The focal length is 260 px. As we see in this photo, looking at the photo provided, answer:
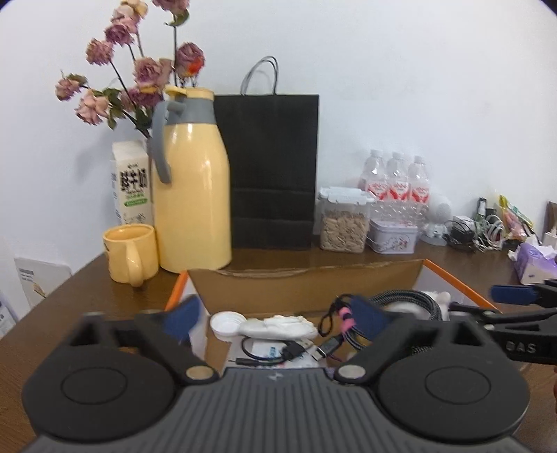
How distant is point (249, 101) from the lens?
0.48 meters

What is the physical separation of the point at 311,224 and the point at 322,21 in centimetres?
53.2

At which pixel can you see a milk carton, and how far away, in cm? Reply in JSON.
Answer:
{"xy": [132, 181], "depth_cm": 45.8}

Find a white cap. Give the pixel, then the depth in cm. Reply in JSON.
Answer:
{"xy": [226, 324], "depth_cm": 27.8}

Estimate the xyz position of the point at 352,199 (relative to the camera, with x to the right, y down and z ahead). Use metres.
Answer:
(0.152, -0.067, 0.501)

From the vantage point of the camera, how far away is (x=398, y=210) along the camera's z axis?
593 mm

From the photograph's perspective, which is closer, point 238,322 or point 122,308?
point 238,322

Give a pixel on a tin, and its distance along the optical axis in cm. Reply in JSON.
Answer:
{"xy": [393, 237], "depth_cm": 53.3}

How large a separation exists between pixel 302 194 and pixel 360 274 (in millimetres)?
251

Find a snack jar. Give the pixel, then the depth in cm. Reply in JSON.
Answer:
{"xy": [343, 223], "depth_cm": 52.6}

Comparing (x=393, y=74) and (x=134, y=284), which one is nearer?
(x=134, y=284)

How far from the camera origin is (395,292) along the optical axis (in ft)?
0.76

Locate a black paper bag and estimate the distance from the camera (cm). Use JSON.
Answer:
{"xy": [274, 167], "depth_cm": 51.7}

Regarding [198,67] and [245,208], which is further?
[245,208]

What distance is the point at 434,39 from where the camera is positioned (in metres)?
0.49

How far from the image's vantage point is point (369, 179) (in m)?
0.60

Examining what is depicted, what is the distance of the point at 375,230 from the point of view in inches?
21.63

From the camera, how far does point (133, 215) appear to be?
0.47 m

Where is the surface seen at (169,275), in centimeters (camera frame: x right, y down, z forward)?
(-18.3, 7.2, 41.4)

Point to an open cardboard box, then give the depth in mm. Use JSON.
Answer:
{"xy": [306, 278], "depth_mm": 310}

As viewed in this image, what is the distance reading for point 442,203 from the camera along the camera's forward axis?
0.58 meters

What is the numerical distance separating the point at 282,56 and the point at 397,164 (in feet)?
1.30

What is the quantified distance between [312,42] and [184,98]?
38.9 centimetres
